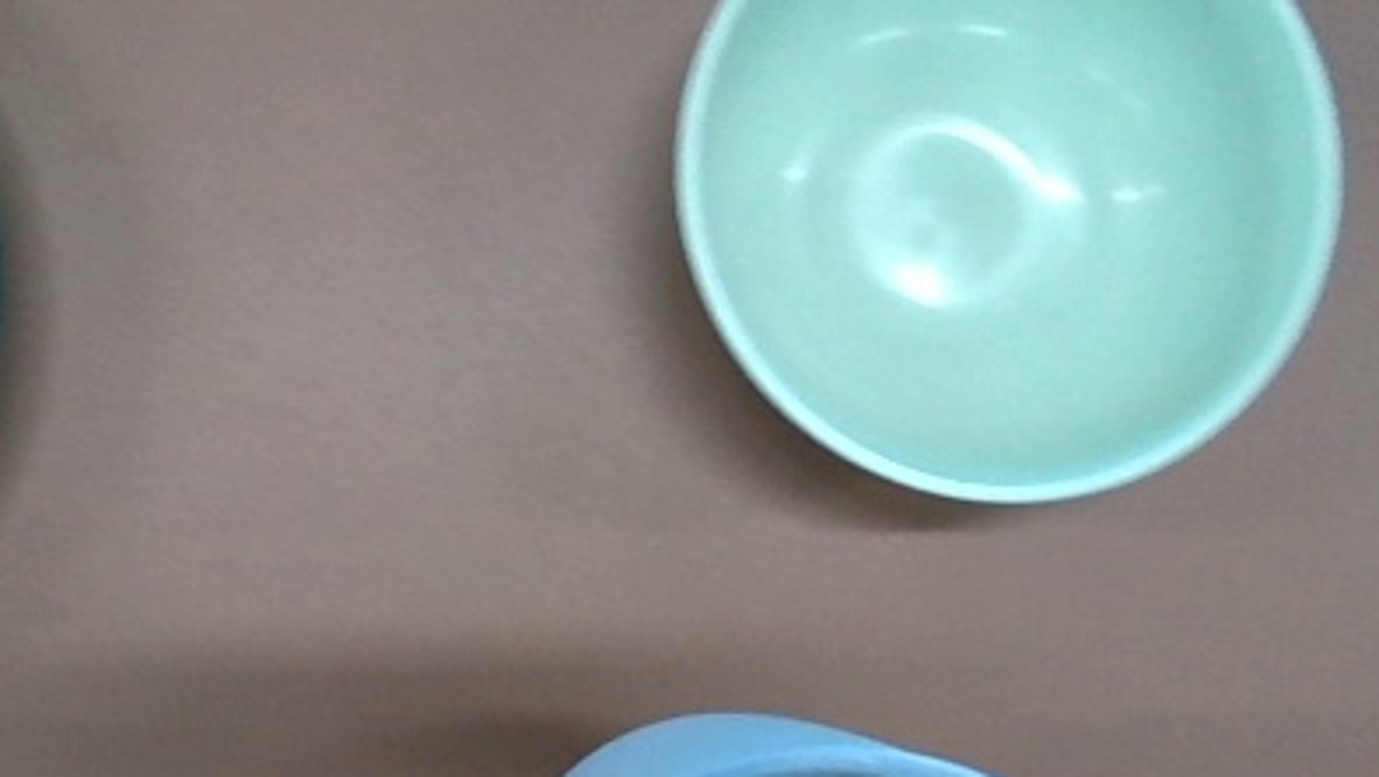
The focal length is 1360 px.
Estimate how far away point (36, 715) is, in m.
0.316
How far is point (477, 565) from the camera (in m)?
0.322
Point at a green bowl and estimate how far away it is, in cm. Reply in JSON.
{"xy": [1009, 134], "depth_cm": 31.3}
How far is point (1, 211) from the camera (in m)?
0.316
